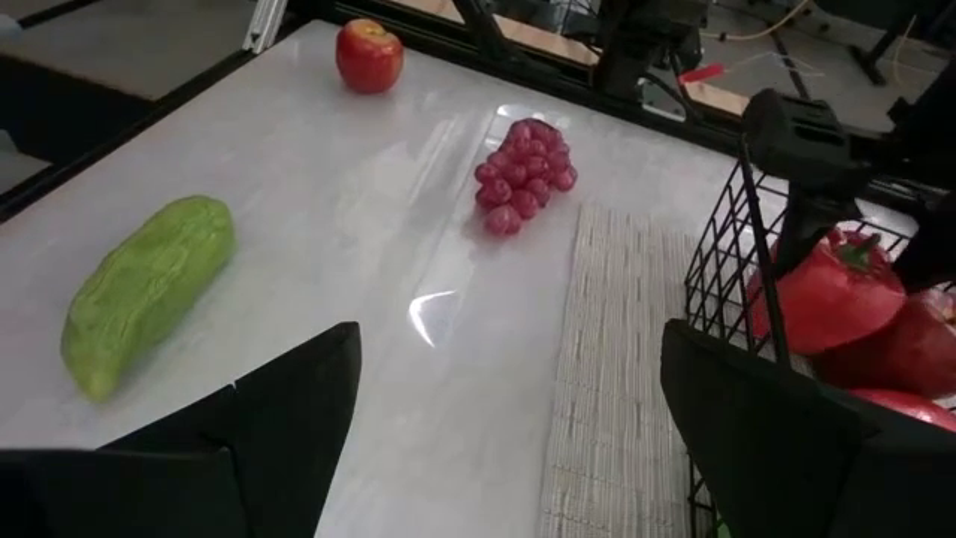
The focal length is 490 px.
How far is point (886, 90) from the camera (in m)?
3.144
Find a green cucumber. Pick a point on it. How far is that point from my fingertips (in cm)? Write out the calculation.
Where the fingertips would meet: at (522, 352), depth ≈ 10.9 cm
Green cucumber: at (135, 299), depth ≈ 24.2 cm
Forward = object depth − fingertip depth = 24.2 − 10.9 = 13.3 cm
Right of the fingertips ≈ -18.2 cm
Down from the fingertips ≈ -0.3 cm
Total distance = √(forward² + right² + down²) = √(13.3² + (-18.2)² + (-0.3)²) = 22.5 cm
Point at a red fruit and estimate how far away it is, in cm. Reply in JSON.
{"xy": [502, 221], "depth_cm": 36.4}
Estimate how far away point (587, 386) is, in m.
0.305
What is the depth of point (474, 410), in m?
0.279
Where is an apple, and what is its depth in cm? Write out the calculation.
Pixel: (369, 53)
Edge pixels: (336, 56), (402, 56)
Span in the image = 402 − 336 = 66 px
Real span ≈ 6.0 cm
Depth = focal length × real span / span in the image = 490 × 6.0 / 66 = 44.5 cm
